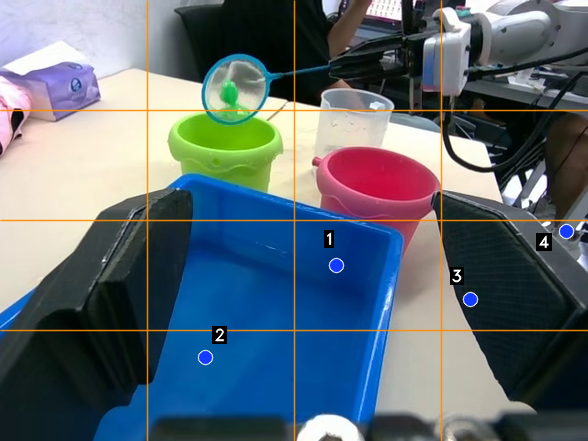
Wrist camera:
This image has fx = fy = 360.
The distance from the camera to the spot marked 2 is 237 mm.
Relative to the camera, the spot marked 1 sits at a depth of 290 mm.
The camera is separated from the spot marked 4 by 1187 mm.
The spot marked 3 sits 81 mm from the camera.
